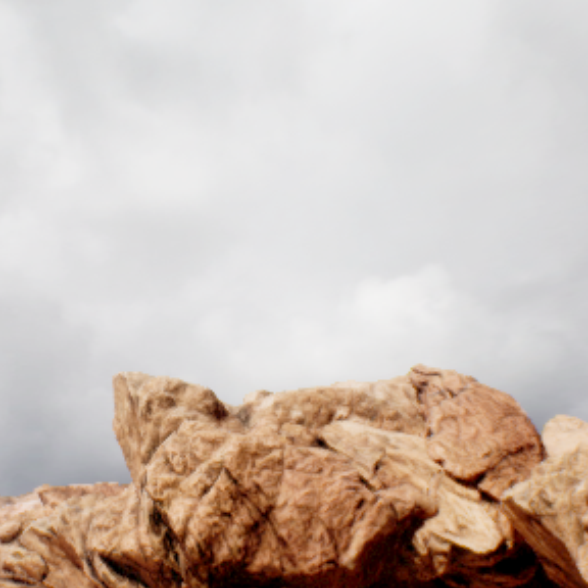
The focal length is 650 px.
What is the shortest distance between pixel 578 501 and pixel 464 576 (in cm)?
1901

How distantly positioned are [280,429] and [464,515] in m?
19.2

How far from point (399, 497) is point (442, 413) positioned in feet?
46.6

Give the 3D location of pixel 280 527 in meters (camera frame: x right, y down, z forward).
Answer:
(-1.69, 20.81, 57.65)

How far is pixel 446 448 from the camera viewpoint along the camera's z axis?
70.2m

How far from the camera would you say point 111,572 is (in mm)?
75847

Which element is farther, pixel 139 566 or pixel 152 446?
pixel 139 566

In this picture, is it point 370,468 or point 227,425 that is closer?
point 370,468

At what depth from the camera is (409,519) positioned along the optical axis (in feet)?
205

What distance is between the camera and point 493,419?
238 feet

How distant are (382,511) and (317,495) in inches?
232

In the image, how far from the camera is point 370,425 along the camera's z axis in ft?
250

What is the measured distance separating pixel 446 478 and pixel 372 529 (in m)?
12.5

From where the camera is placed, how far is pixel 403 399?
272 ft

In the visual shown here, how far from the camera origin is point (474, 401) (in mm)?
74381

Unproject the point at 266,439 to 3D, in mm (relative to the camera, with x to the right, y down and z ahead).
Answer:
(-3124, 14203, 61769)

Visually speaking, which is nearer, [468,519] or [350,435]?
[468,519]

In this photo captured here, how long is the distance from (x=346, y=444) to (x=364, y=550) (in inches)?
470

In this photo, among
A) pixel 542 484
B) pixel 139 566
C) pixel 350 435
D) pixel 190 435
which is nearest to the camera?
pixel 542 484

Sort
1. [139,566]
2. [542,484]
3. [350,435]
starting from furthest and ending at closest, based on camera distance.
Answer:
[139,566] → [350,435] → [542,484]

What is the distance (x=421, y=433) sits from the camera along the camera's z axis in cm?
7908

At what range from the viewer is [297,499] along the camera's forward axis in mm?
58411

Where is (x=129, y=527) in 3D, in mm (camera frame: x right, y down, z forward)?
(-20239, 28927, 76641)
